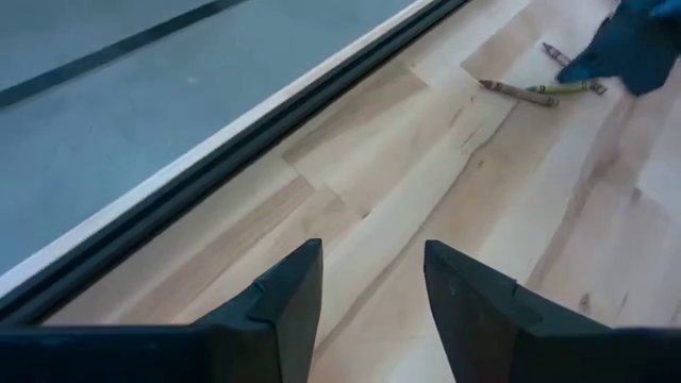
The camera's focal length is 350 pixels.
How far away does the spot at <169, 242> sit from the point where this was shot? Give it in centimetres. Depth: 24.4 cm.
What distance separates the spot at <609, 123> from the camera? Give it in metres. I'd say 0.384 m.
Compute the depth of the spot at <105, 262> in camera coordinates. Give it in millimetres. 223 mm or so.
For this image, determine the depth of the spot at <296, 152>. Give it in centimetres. Approximately 29.4 cm.
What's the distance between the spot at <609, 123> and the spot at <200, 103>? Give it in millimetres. The distance is about 1277 mm.
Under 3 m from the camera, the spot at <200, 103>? yes
